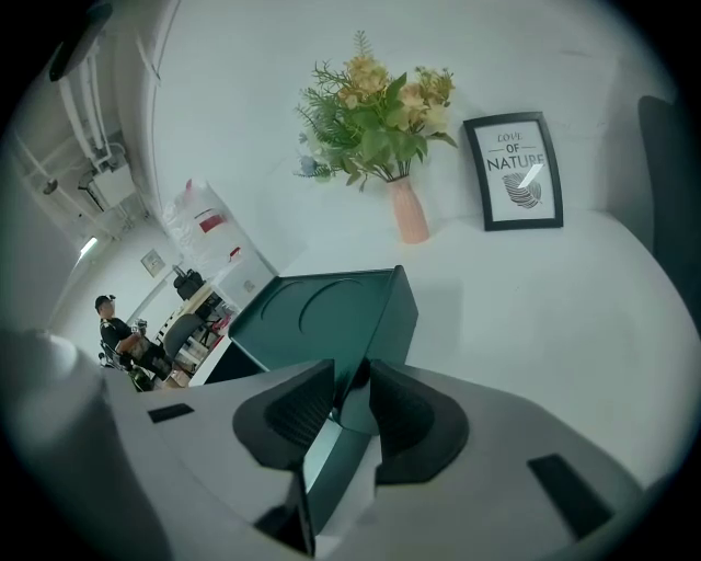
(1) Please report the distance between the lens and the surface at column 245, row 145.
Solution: 412 mm
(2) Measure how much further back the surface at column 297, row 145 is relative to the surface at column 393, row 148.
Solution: 190 mm
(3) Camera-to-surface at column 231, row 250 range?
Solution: 797 mm
